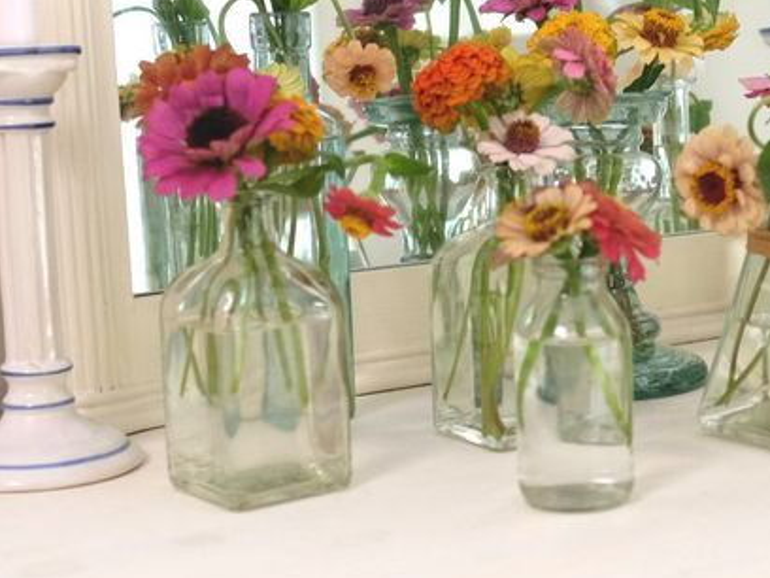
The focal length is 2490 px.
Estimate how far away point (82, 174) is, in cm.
119.4
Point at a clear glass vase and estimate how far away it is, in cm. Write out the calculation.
Pixel: (253, 371)
Edge pixels: (246, 193), (261, 507)
Span in the image = sqrt((261 - 246)^2 + (507 - 193)^2) = 314 px
True span ≈ 13.7 cm
Distance = focal length * true span / span in the image = 2490 * 13.7 / 314 = 108.6 cm
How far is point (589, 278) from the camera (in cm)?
105.3
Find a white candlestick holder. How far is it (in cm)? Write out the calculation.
Pixel: (27, 293)
Edge pixels: (12, 48), (42, 490)
Span in the image = sqrt((42 - 12)^2 + (490 - 48)^2) = 443 px
True span ≈ 20.0 cm
Distance = focal length * true span / span in the image = 2490 * 20.0 / 443 = 112.4 cm
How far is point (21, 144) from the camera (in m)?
1.127
